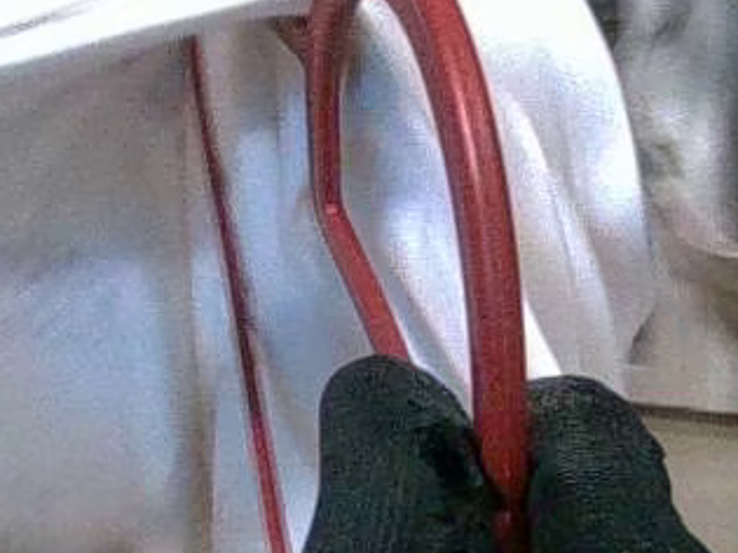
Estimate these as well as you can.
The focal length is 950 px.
Input: Between pixel x=319, y=214 and pixel x=413, y=465, which is further from where the shot was taken?
Output: Pixel x=319, y=214
Input: Between pixel x=357, y=528 and pixel x=326, y=244, which is further from where the shot was taken?
Output: Pixel x=326, y=244
Input: Between pixel x=697, y=549 and pixel x=326, y=38, which is further from where the shot was taken?
Output: Pixel x=326, y=38
Input: Has pixel x=479, y=113 got more than 10 cm of space between it and the camera?
Output: No
Input: What is the direct line distance between pixel x=479, y=113 and pixel x=357, y=528?
Output: 3.8 cm
Input: How far are pixel x=697, y=549 and pixel x=326, y=244 from each other?
Output: 9.1 cm
Input: How far do you reckon pixel x=326, y=38 is from pixel x=319, y=214?
Output: 3.2 cm
